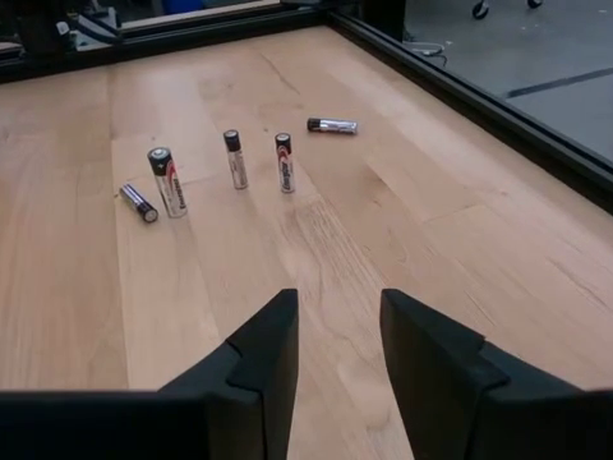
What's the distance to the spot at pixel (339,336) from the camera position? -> approx. 20.6 cm
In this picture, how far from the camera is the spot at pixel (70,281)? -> approx. 24.4 cm
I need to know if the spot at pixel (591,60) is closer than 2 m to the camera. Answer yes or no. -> no
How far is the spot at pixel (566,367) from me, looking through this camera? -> approx. 18.8 cm
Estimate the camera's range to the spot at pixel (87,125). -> approx. 39.5 cm
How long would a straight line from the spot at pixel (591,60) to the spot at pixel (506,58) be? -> approx. 47.7 cm
